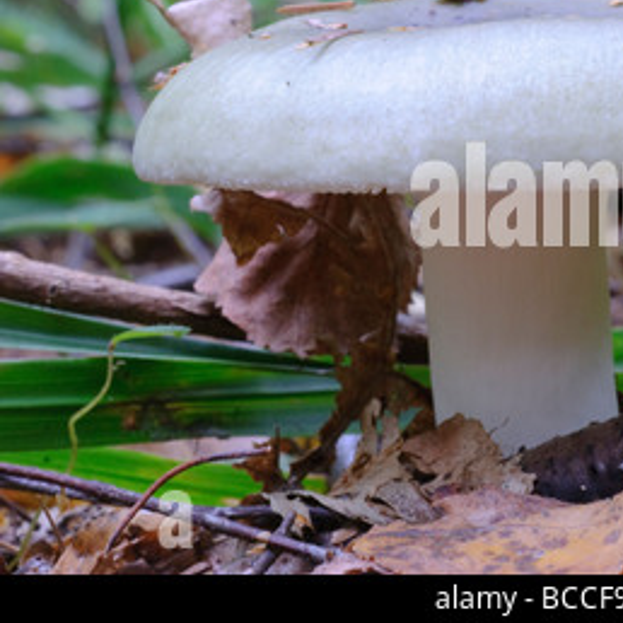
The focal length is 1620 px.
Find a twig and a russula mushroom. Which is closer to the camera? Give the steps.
Twig: pixel (167, 479), depth ≈ 22.3 cm
Russula mushroom: pixel (520, 117), depth ≈ 19.2 cm
Compare the depths: 19.2 < 22.3
Answer: russula mushroom
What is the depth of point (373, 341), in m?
0.259
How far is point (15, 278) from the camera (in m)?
0.258
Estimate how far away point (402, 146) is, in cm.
19.2
